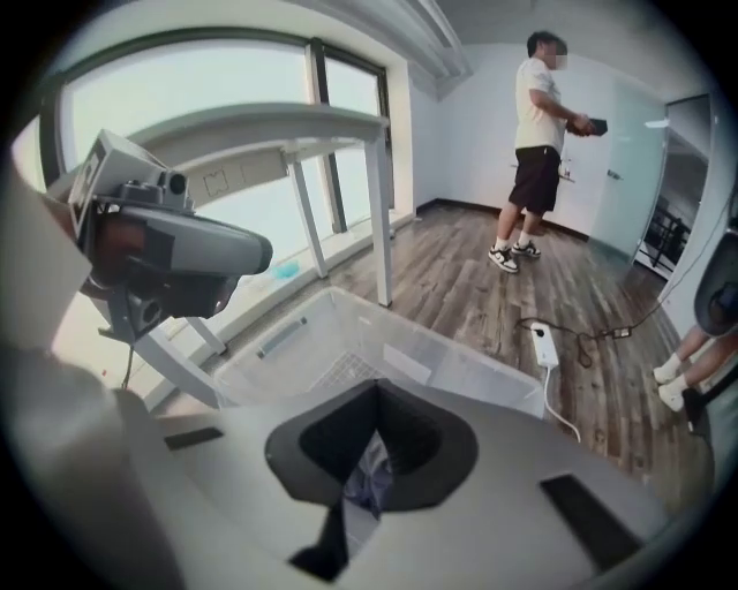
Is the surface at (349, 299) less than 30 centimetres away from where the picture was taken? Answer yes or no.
no

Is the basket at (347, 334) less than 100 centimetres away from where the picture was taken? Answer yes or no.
yes

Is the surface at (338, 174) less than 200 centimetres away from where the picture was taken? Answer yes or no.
yes

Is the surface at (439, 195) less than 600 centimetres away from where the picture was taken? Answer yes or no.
yes

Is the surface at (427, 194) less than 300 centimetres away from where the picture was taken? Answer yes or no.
yes

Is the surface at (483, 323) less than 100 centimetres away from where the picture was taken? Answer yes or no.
yes

